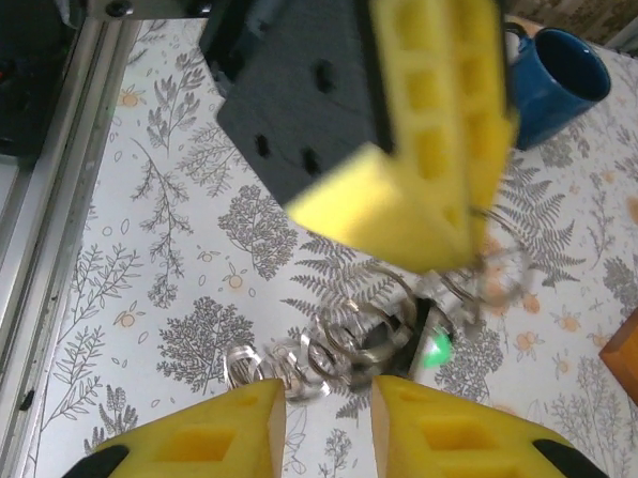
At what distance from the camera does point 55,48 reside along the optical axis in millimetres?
296

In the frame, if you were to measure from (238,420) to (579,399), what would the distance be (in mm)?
370

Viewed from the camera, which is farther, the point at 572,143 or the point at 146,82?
the point at 572,143

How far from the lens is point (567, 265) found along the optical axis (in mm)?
398

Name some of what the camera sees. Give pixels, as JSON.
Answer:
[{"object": "mug", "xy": [561, 78]}]

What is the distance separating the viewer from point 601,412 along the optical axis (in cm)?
34.4

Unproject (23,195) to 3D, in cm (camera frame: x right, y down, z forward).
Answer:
(-19.3, -2.9, 27.2)

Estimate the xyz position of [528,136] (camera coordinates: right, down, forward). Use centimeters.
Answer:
(21.3, -10.4, 41.9)

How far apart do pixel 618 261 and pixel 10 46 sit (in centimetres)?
55.3

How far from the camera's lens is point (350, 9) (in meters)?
0.065

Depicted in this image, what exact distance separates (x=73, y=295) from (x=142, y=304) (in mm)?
41

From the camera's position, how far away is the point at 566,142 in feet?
1.561

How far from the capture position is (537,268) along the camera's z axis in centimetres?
38.5

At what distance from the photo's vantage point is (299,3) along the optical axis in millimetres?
72

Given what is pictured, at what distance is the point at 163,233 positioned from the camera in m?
0.289

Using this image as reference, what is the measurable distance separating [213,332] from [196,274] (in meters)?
0.041

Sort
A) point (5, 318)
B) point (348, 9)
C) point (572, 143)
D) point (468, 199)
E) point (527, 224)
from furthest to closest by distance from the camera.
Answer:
point (572, 143)
point (527, 224)
point (5, 318)
point (468, 199)
point (348, 9)

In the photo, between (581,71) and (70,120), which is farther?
(581,71)
